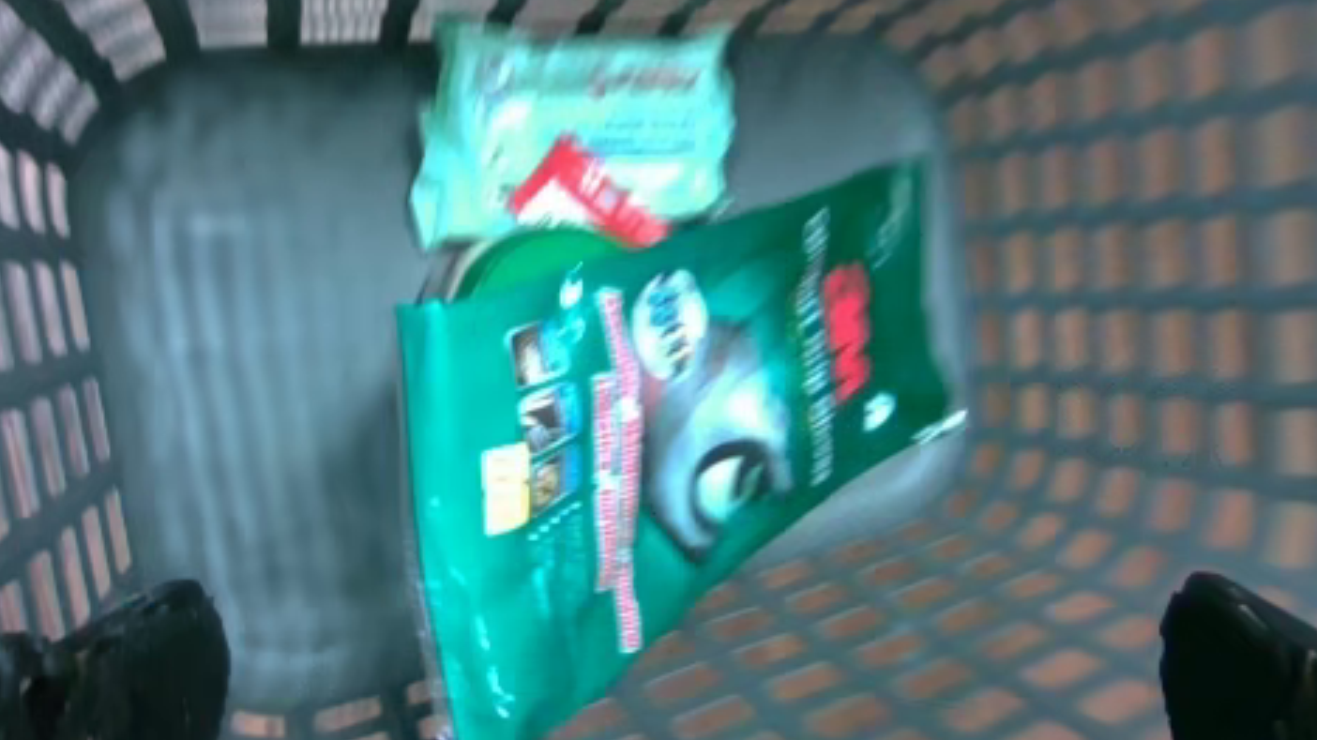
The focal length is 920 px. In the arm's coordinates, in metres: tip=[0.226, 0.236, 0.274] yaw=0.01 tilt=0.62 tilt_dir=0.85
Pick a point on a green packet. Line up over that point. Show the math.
Green packet: pixel (671, 474)
Where the gripper would land: (453, 441)
Error right in the image ≈ 0.076 m
Error up in the image ≈ -0.021 m
Image right, in the arm's axes = (cos(yaw), sin(yaw)) = (cos(0.01), sin(0.01)) = (1.000, 0.010)
Image up, in the arm's axes = (-sin(yaw), cos(yaw)) = (-0.010, 1.000)
Move = error right × image right + error up × image up = 0.076 × (1.000, 0.010) + (-0.021) × (-0.010, 1.000) = (0.076, -0.020) m
Goal = tip + move = (0.226, 0.236) + (0.076, -0.020) = (0.302, 0.216) m
Length of the move = √(0.076² + (-0.020)²) = 0.079 m
Lined up before moving (within 0.02 m)? 0.079 ≥ 0.02, so no
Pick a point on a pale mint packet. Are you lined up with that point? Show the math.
Pale mint packet: pixel (578, 111)
Where the gripper would land: (453, 441)
Error right in the image ≈ 0.062 m
Error up in the image ≈ 0.101 m
Image right, in the arm's axes = (cos(yaw), sin(yaw)) = (cos(0.01), sin(0.01)) = (1.000, 0.010)
Image up, in the arm's axes = (-sin(yaw), cos(yaw)) = (-0.010, 1.000)
Move = error right × image right + error up × image up = 0.062 × (1.000, 0.010) + 0.101 × (-0.010, 1.000) = (0.061, 0.102) m
Goal = tip + move = (0.226, 0.236) + (0.061, 0.102) = (0.287, 0.338) m
Length of the move = √(0.061² + 0.102²) = 0.119 m
Lined up (within 0.02 m)? 0.119 ≥ 0.02, so no
